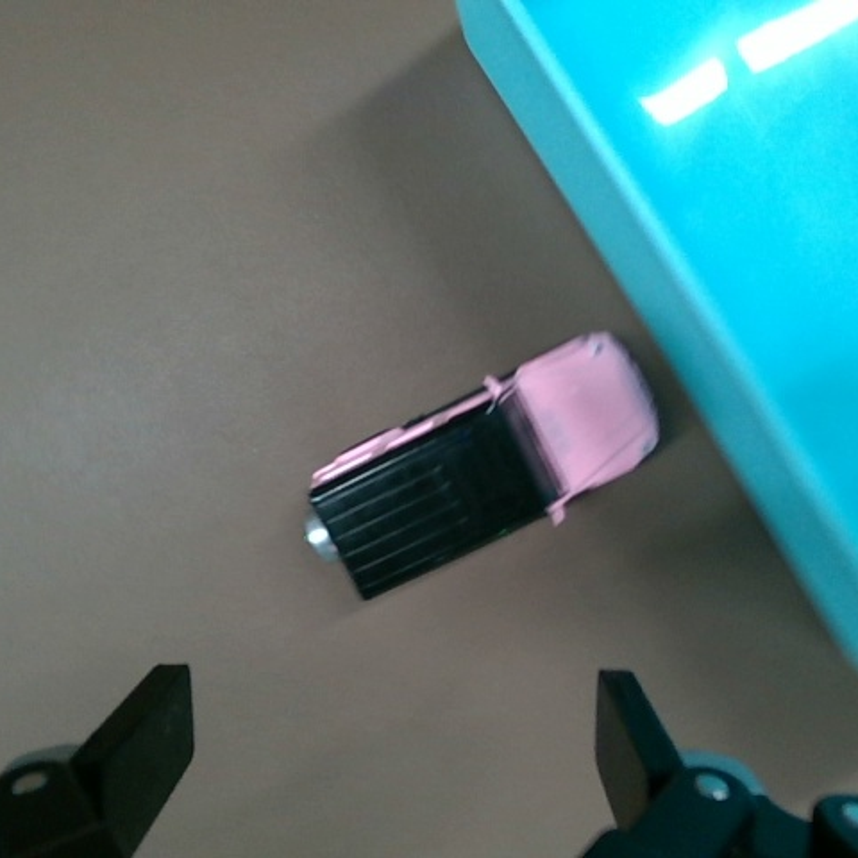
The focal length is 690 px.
So how far away from us is the turquoise bin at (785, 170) in this picture? Use a full sentence. -> The photo places the turquoise bin at a depth of 0.255 m.
Where's the turquoise bin relative to the claw, left or right? Use a full sentence. -> Relative to my fingers, the turquoise bin is on my right.
In the wrist-mounted camera's frame, is an up or a down shift needed to point at the turquoise bin? Use a full sentence. -> Judging by the wrist camera, the tool tip reaches alignment with the turquoise bin by moving up.
